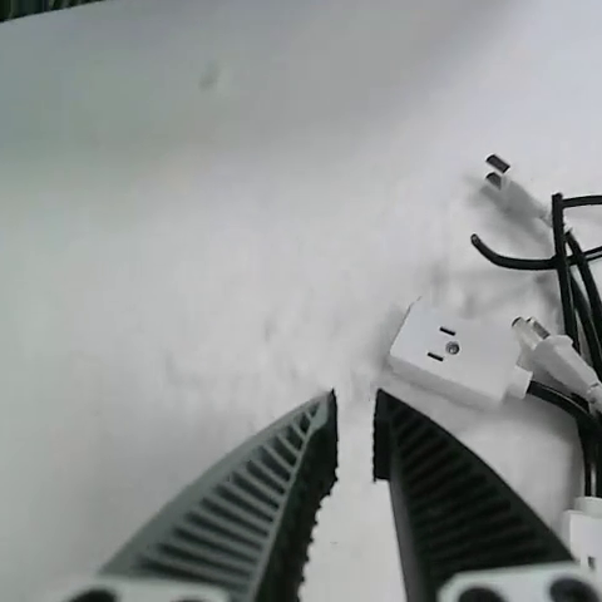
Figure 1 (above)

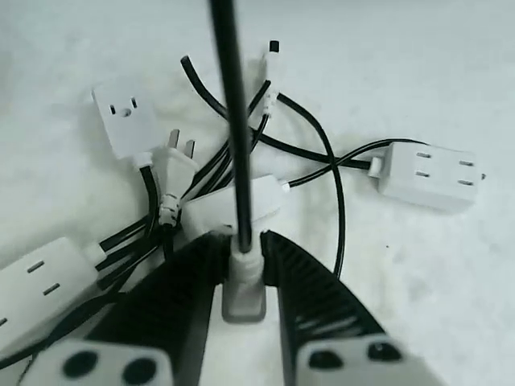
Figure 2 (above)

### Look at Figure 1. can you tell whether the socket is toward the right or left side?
right

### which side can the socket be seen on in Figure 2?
left

